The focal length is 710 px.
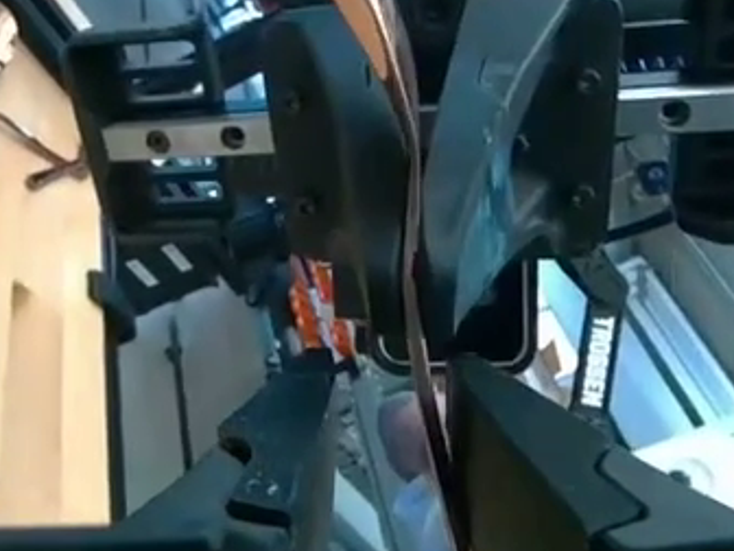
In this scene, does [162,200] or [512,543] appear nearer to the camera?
[512,543]

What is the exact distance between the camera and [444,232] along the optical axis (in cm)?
10.6

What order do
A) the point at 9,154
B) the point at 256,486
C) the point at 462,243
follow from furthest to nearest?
the point at 9,154
the point at 462,243
the point at 256,486

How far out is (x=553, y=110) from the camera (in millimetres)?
145

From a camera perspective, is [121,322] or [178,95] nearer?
[178,95]

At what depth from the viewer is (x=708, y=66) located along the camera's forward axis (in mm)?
158

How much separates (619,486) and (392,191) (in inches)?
2.35

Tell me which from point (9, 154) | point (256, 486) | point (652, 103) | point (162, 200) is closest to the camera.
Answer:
point (256, 486)

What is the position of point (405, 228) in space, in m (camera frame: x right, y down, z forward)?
(0.006, -0.007, 0.108)

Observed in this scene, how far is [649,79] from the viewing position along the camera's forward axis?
16.1 centimetres

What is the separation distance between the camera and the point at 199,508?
60 mm

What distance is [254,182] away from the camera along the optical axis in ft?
0.599

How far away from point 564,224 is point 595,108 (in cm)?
2.6

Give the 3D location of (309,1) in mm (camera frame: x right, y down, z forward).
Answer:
(-50, -232, 594)

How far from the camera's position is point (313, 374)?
9.4 centimetres

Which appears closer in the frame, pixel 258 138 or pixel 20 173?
pixel 258 138

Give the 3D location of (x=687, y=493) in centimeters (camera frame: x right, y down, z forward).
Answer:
(2.9, 2.0, 6.6)

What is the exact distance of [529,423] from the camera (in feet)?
0.263

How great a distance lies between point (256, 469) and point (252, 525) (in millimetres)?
10

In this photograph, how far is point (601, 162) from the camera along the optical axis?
0.494ft

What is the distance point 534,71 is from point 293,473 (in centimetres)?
9.5

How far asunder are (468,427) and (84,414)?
1.255ft

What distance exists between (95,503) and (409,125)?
1.173ft
